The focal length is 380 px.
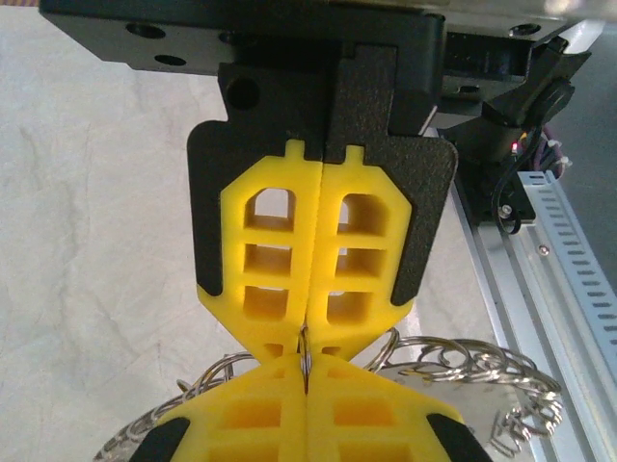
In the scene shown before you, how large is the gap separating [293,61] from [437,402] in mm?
69

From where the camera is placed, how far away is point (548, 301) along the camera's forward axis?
13.45 inches

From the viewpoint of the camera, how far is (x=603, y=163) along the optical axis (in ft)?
1.433

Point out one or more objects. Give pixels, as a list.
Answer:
- keyring (463, 351)

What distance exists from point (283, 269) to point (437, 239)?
0.312 metres

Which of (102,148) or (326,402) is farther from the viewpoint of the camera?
(102,148)

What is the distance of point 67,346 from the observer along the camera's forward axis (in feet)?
0.962

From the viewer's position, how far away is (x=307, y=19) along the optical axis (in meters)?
0.065

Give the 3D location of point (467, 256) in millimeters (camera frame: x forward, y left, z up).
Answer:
(362, -157, -23)

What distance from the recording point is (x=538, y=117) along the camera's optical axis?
0.327 metres

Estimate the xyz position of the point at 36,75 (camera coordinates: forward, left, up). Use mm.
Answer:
(454, 323, 190)

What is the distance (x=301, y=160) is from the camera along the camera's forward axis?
0.248ft

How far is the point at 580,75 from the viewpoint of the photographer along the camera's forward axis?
0.524m

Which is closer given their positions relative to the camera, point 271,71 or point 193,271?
point 271,71

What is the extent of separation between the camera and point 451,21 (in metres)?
0.077

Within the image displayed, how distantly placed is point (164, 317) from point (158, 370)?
42 mm

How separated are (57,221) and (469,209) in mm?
401

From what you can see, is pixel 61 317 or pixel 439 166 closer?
pixel 439 166
